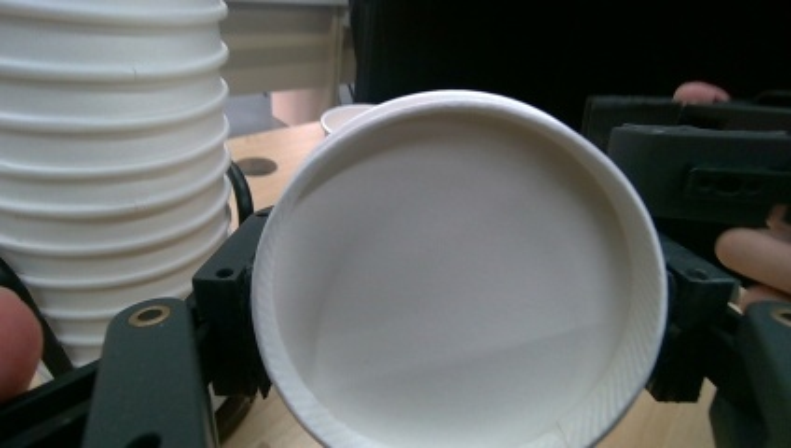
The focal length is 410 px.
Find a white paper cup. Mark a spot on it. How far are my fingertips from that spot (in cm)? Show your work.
Where the fingertips would meet: at (429, 251), depth: about 11.4 cm
White paper cup: at (459, 288), depth: about 7.6 cm
Forward = object depth - fingertip depth = 7.6 - 11.4 = -3.8 cm
Right of the fingertips: about 0.3 cm
Down from the fingertips: about 0.5 cm
Distance = sqrt(forward^2 + right^2 + down^2) = sqrt((-3.8)^2 + 0.3^2 + 0.5^2) = 3.8 cm
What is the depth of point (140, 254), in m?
0.140
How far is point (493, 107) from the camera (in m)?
0.067
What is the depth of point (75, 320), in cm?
14.1
